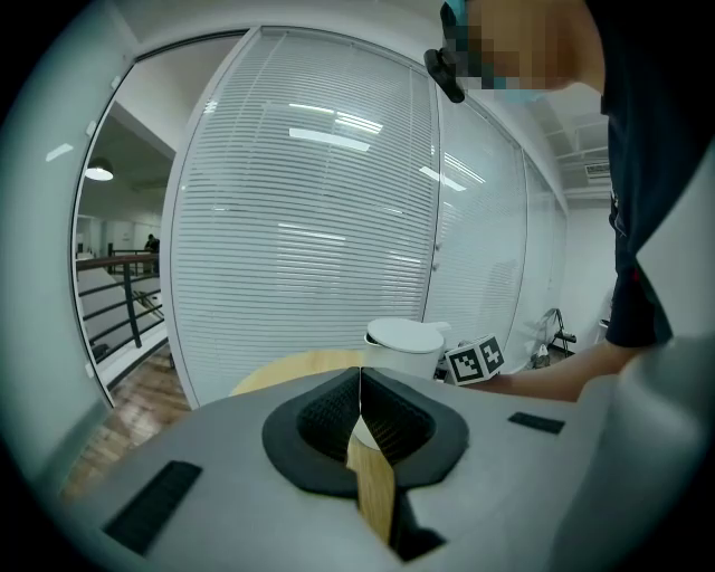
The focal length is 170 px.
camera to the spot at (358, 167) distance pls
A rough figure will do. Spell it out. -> Sixty centimetres
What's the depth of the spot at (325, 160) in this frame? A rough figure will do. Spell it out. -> Fifty-six centimetres
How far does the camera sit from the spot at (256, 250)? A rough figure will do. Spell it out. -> Fifty-five centimetres
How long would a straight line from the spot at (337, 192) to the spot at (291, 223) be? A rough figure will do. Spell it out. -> Twenty-two centimetres
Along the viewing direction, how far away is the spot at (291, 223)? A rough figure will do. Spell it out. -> Fifty-seven centimetres
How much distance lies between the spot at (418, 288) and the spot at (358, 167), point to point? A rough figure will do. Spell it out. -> Sixty-one centimetres
